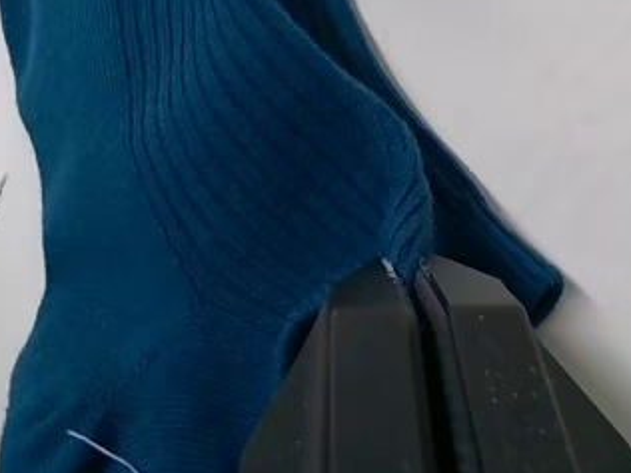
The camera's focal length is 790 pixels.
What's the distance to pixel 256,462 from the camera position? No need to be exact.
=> 6 centimeters
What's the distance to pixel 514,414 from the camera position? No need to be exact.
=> 6 centimeters
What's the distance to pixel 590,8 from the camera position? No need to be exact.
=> 13 centimeters
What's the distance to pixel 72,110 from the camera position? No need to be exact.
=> 17 centimeters
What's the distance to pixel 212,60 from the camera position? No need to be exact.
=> 15 centimeters
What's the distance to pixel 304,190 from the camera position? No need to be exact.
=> 13 centimeters
